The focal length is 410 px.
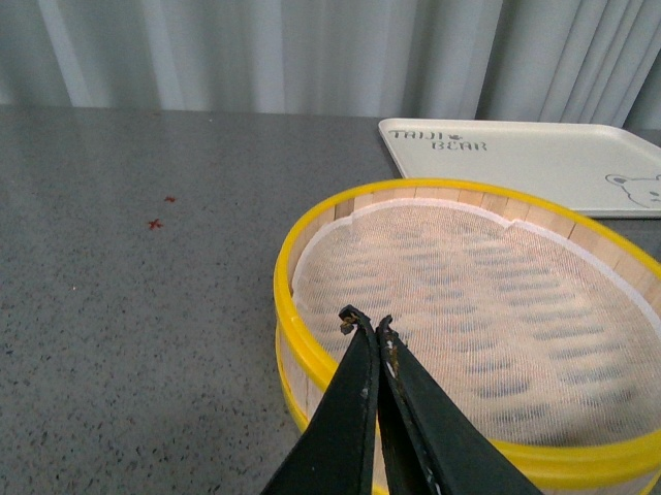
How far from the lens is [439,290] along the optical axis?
0.878 ft

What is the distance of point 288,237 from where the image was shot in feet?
0.789

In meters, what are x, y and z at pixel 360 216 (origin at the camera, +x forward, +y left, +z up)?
(0.304, -0.023, 0.028)

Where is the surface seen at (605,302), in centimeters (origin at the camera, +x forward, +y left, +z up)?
(25.8, -17.4, -3.1)

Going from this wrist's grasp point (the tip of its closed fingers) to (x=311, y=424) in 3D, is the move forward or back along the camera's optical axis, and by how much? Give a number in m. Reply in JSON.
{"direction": "back", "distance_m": 0.035}

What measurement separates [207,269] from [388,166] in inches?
10.97

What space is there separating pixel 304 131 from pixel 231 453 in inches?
19.26

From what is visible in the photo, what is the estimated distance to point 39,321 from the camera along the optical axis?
26.7 centimetres

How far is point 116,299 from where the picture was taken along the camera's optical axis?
288mm

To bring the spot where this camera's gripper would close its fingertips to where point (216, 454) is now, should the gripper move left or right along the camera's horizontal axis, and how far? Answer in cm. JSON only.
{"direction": "left", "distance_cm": 6.5}

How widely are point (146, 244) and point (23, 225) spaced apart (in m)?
0.119

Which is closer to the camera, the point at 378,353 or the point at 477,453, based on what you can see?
the point at 477,453

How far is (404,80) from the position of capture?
651 millimetres

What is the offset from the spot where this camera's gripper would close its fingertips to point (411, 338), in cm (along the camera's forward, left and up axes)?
(12.9, -3.7, -2.6)

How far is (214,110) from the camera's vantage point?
669 millimetres

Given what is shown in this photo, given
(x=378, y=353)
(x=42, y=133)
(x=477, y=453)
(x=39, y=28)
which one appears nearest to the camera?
(x=477, y=453)

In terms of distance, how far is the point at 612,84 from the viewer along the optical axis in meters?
0.643

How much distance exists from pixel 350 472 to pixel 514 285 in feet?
0.820

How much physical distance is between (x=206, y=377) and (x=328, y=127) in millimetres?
477

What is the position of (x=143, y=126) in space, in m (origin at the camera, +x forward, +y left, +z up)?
(0.591, 0.270, 0.184)

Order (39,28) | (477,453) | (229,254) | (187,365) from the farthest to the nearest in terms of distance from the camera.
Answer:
(39,28) > (229,254) > (187,365) > (477,453)

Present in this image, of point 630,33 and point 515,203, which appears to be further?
point 630,33

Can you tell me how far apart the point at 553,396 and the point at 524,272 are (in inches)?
4.19

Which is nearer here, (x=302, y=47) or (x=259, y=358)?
(x=259, y=358)

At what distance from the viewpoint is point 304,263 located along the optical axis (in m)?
0.252

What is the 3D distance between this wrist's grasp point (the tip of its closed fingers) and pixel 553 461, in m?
0.090

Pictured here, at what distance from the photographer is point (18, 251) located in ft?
1.082
